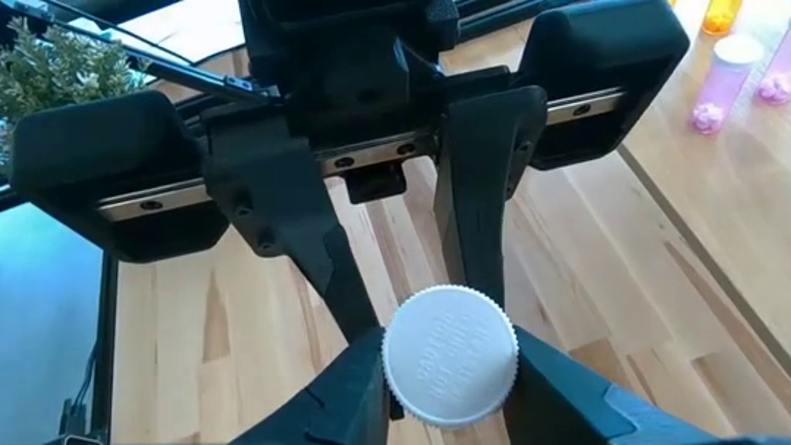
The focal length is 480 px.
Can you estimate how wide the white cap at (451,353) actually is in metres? 0.025 metres
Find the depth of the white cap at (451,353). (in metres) 0.088 metres
